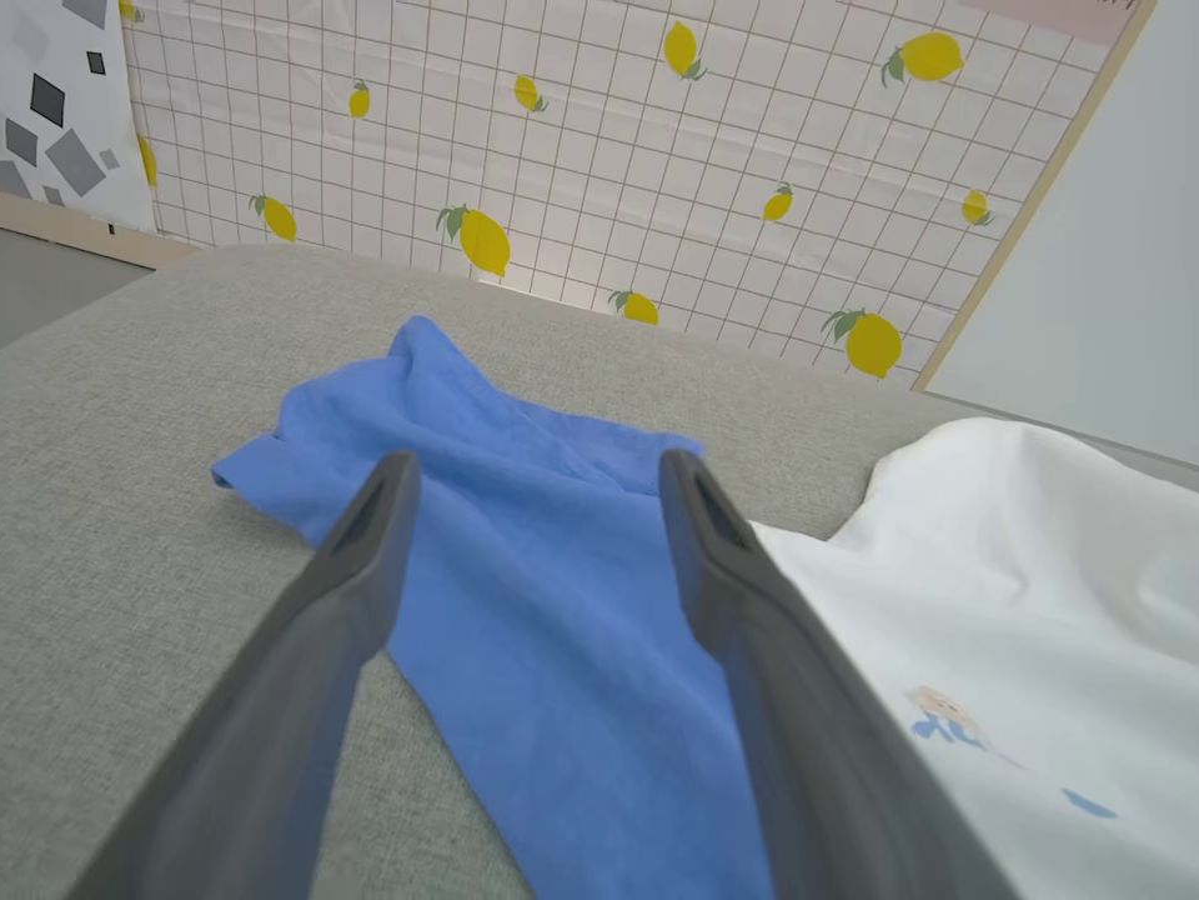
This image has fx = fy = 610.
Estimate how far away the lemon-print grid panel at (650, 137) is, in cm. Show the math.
Physical size ≈ 124.0 cm
Edges: (123, 32), (1026, 212)
Size in the image = √((1026 − 123)² + (212 − 32)²) = 921 px
Distance from the camera = focal length × physical size / size in the image = 610 × 124.0 / 921 = 82.1 cm
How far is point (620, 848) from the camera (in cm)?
14.8
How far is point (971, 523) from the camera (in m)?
0.264
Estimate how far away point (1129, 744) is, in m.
0.190
